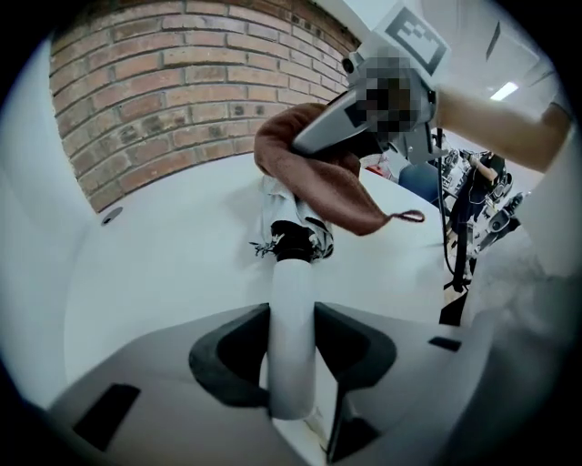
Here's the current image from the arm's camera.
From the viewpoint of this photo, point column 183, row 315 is 96 mm away.
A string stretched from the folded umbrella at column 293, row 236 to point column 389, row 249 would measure 152 mm.
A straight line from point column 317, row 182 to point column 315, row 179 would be 4 mm long.
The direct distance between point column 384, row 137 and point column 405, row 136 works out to 28 mm.
